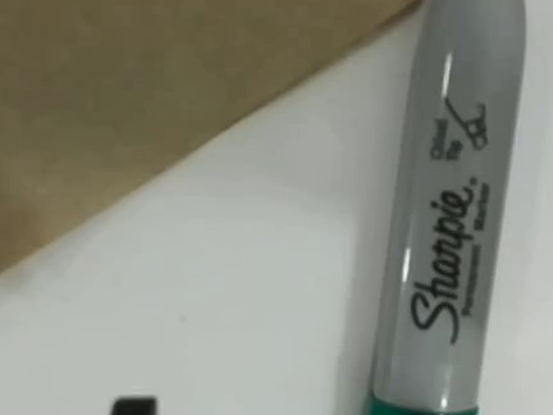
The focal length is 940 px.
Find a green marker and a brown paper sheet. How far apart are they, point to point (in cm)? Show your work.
Green marker: at (444, 286), depth ≈ 19.2 cm
Brown paper sheet: at (72, 54), depth ≈ 18.8 cm
Offset across the image ≈ 8.8 cm
Depth offset = 19.2 - 18.8 = 0.4 cm
Total distance = √(offset across the image² + depth offset²) = √(8.8² + 0.4²) = 8.8 cm
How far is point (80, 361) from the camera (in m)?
0.208
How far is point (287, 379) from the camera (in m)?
0.209
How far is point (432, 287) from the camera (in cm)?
19.2
